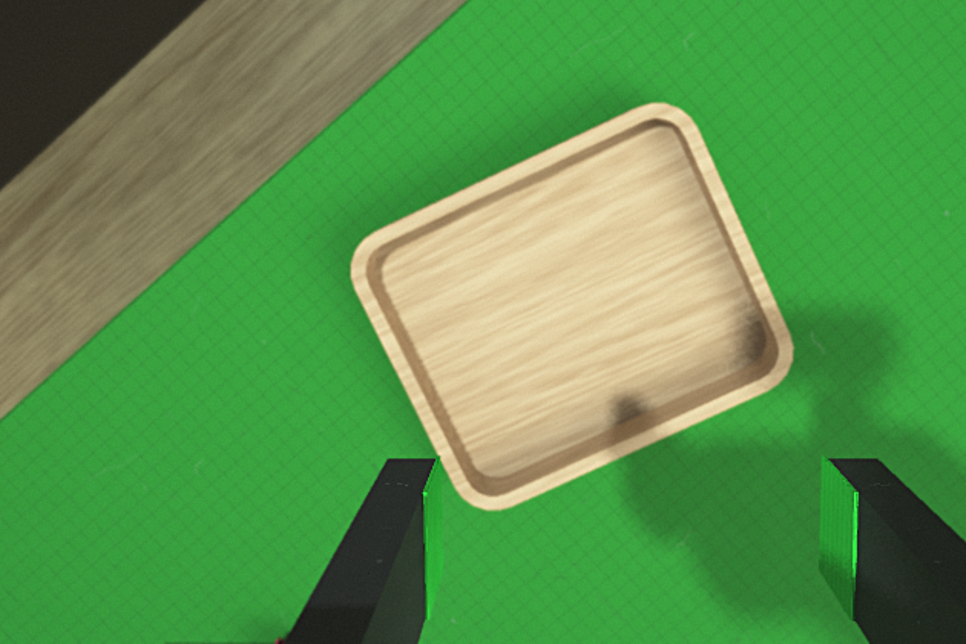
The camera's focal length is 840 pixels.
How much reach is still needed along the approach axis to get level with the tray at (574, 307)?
Approximately 27.5 centimeters
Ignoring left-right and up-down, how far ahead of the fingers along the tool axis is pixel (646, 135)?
Approximately 27.3 centimeters
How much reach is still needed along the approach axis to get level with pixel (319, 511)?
Approximately 27.9 centimeters
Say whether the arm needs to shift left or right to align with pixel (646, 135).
Right
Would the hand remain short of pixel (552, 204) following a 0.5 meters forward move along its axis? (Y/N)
N
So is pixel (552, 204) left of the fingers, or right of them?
Left
